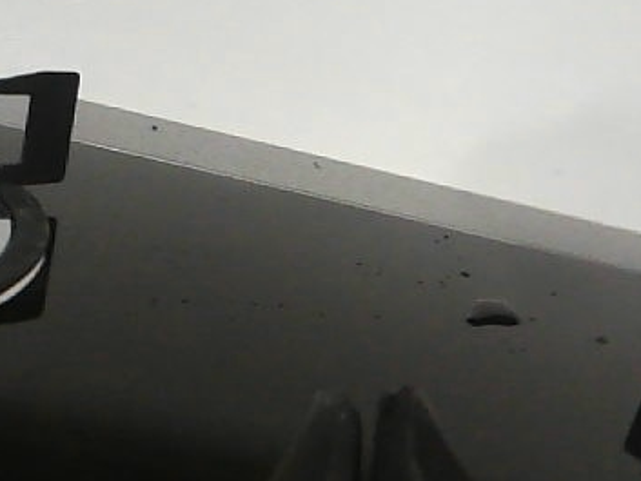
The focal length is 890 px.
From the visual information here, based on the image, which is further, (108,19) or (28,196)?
(108,19)

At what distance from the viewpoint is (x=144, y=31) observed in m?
0.55

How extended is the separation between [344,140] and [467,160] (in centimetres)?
8.1

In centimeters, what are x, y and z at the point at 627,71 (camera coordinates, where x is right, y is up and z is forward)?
(19.1, 10.5, 54.6)

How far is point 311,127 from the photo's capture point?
0.57 metres

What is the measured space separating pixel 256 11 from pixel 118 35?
86 mm

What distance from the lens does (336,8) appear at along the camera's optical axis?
53.8 centimetres

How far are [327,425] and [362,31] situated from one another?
0.47 m

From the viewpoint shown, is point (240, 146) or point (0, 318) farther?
point (240, 146)

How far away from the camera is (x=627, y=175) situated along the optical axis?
573mm

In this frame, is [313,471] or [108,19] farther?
[108,19]

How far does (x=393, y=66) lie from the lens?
55.1cm

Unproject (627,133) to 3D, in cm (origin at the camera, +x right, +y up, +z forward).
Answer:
(19.6, 6.9, 56.2)

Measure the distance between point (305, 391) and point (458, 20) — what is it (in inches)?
12.02

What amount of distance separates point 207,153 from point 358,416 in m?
0.43

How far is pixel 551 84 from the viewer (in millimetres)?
552

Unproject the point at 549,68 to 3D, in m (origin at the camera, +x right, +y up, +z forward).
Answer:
(0.143, 0.108, 0.548)

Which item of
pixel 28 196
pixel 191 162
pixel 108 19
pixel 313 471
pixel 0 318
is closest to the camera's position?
pixel 313 471

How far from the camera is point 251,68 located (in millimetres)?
555

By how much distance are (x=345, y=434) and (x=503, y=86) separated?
0.48 metres

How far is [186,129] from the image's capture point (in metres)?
0.56

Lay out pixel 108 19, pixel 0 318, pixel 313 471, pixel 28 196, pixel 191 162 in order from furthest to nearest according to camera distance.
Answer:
pixel 108 19 → pixel 191 162 → pixel 28 196 → pixel 0 318 → pixel 313 471

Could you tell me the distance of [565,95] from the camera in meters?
0.55
